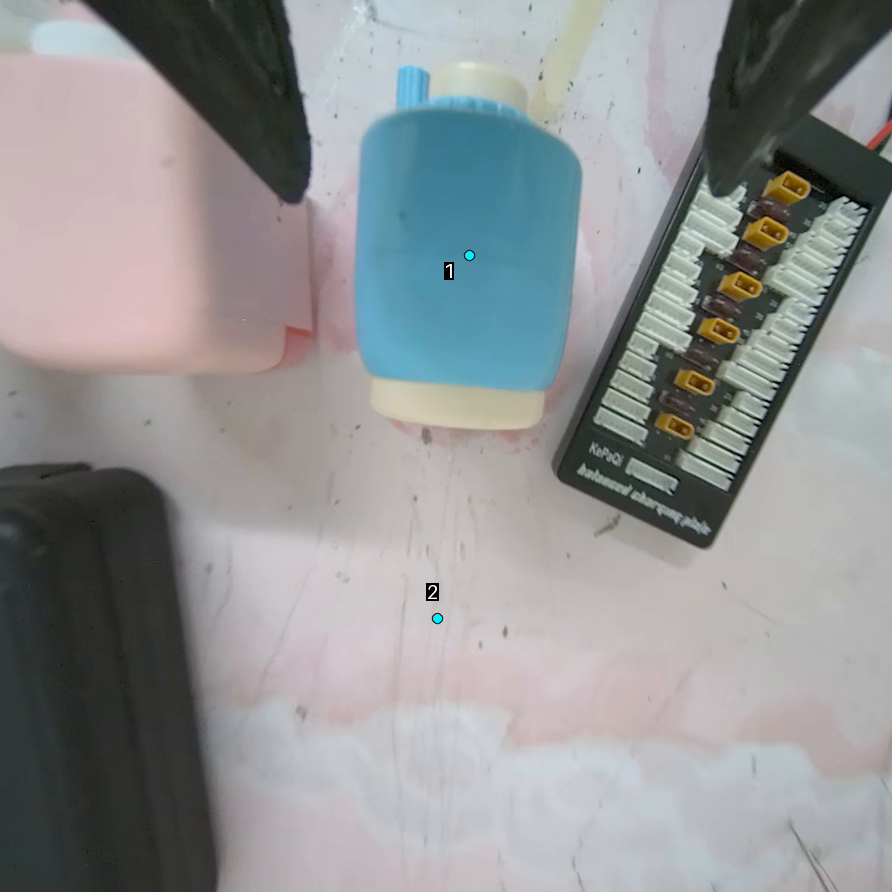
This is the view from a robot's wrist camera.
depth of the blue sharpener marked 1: 4.4in.
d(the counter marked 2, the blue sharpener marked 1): 5.9in.
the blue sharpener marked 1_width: 2.0in.
